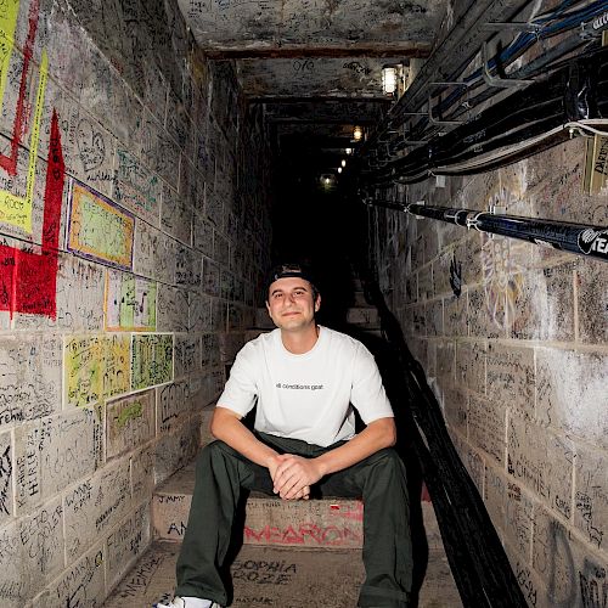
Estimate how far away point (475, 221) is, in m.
1.817
